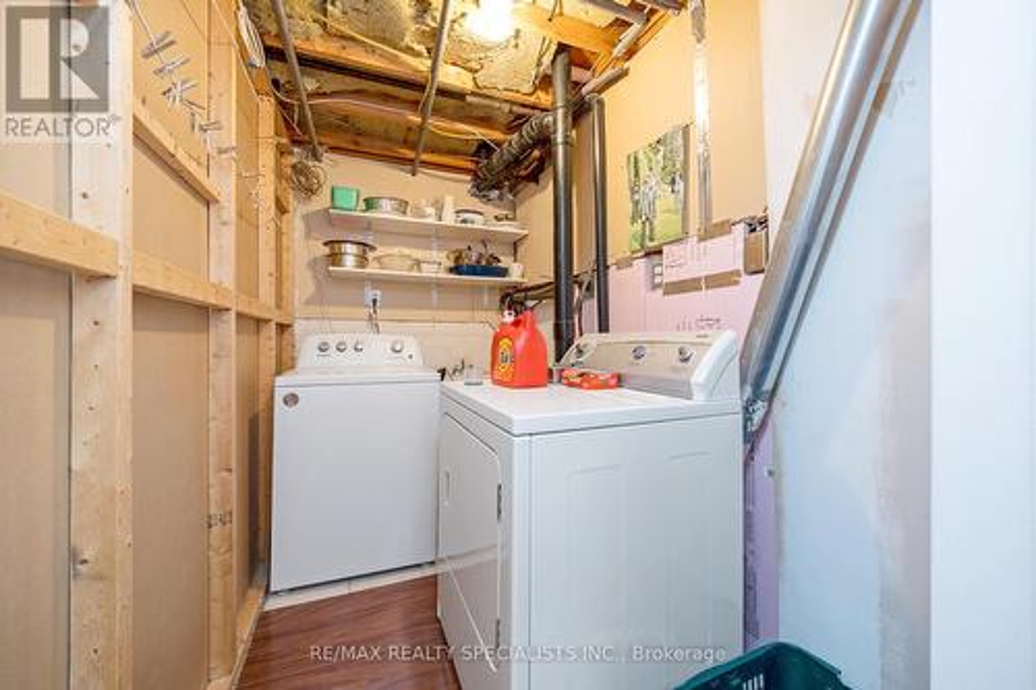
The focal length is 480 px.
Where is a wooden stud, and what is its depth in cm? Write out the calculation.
Location: (226, 365)
Edge pixels: (214, 11), (220, 682)
Size in pixels = sqrt((220 - 214)**2 + (682 - 11)**2) = 671 px
Actual size ~ 218.1 cm
Depth = focal length * actual size / size in pixels = 480 * 218.1 / 671 = 156.0 cm
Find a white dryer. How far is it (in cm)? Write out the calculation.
Location: (593, 519)
Edge pixels: (519, 688), (680, 336)
Size in pixels = sqrt((680 - 519)**2 + (688 - 336)**2) = 387 px
Actual size ~ 98.2 cm
Depth = focal length * actual size / size in pixels = 480 * 98.2 / 387 = 121.8 cm
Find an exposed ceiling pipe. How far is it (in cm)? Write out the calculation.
Location: (562, 204)
Edge pixels: (560, 357), (562, 50)
Size in pixels = sqrt((562 - 560)**2 + (357 - 50)**2) = 307 px
Actual size ~ 146.3 cm
Depth = focal length * actual size / size in pixels = 480 * 146.3 / 307 = 228.7 cm
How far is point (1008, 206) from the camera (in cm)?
70.9
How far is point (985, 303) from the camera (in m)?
0.716
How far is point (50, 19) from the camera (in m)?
0.933
